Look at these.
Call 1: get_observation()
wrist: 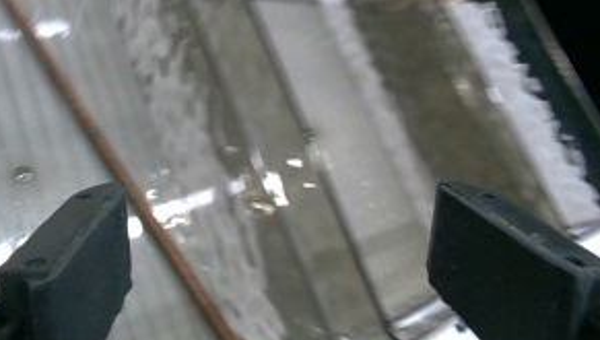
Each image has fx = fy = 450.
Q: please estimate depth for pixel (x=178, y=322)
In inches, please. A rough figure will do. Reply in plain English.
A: Roughly 8 in from the viewpoint.
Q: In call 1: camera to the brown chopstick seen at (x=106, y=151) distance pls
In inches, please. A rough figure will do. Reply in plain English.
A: The depth is 9 in.
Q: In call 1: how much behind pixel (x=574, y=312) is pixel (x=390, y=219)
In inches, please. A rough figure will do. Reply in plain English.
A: Approximately 10 in.
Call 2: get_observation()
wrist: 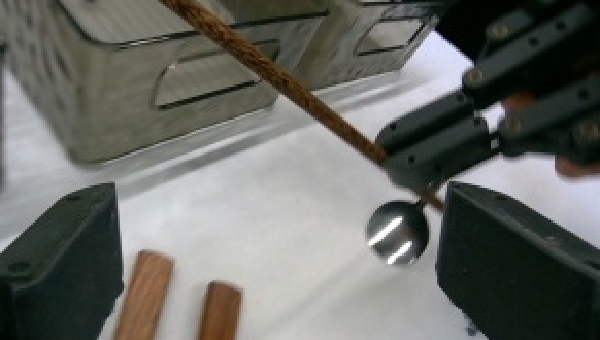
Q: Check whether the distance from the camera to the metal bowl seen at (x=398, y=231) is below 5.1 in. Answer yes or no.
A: no
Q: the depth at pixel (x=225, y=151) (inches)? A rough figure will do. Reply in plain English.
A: Somewhere near 10 in.
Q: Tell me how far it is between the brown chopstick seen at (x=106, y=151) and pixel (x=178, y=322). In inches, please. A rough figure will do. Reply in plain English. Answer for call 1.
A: I get 4 in.
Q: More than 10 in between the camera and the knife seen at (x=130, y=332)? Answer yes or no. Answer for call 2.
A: no
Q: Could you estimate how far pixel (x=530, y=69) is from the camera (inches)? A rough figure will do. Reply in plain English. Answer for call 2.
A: The depth is 7 in.
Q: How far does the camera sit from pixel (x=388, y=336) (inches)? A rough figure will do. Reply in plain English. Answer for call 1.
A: It's roughly 7 in from the lens.
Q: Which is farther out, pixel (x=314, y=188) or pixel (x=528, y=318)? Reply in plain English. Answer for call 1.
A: It would be pixel (x=314, y=188).
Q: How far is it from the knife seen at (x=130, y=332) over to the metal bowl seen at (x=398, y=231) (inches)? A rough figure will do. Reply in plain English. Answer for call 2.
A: I get 7 in.
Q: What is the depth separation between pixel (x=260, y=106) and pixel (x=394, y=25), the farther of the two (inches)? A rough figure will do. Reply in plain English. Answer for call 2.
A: Close to 2 in.
